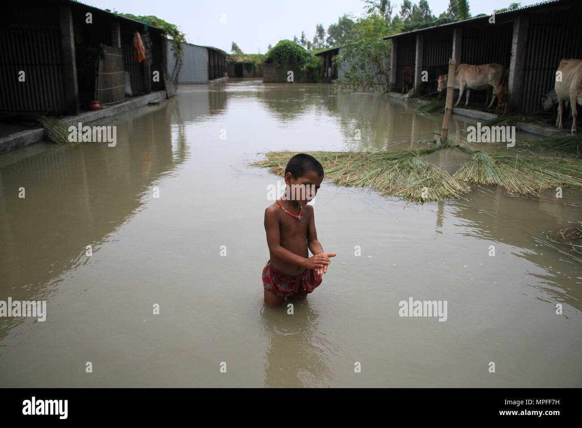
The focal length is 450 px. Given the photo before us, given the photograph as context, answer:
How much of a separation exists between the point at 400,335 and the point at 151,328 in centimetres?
146

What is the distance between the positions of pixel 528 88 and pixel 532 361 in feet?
34.7

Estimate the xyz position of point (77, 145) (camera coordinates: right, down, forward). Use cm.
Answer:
(-387, -124, 824)

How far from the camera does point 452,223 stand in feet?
14.6

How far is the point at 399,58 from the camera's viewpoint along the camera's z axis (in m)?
20.1

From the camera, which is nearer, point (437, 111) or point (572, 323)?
point (572, 323)

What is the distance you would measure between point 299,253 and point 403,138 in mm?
6925

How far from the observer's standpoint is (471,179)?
229 inches

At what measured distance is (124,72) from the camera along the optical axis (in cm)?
1473

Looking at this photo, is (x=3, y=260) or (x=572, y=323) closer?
(x=572, y=323)

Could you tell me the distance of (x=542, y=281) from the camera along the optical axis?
327 centimetres

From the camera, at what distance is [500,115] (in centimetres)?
1096

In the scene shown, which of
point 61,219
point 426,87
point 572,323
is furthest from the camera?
point 426,87

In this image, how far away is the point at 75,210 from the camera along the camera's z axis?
473 cm

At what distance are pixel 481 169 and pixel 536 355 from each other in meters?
3.95

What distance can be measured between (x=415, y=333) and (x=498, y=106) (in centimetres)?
1037

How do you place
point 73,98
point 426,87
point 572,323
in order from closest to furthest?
point 572,323 → point 73,98 → point 426,87

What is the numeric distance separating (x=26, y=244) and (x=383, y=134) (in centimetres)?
738

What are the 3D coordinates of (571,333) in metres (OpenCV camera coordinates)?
(1.63, 0.70, 2.64)

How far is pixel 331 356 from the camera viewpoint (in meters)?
2.48

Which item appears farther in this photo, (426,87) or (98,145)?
(426,87)

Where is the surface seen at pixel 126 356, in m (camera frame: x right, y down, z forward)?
(-0.87, 0.76, 2.41)

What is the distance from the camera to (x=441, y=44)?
16.5m
